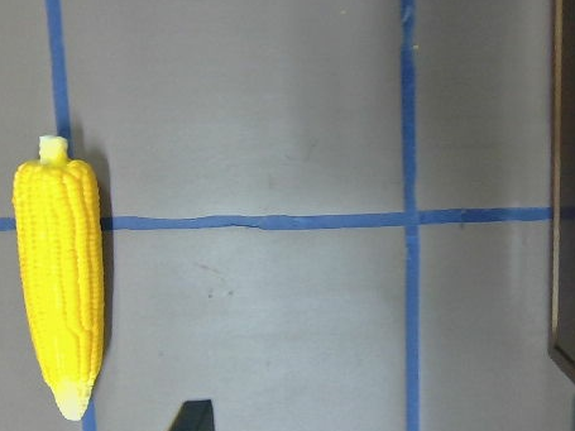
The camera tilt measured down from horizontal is 80°.
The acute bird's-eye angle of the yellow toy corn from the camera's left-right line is 90°.
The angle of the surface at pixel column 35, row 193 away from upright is 74°.
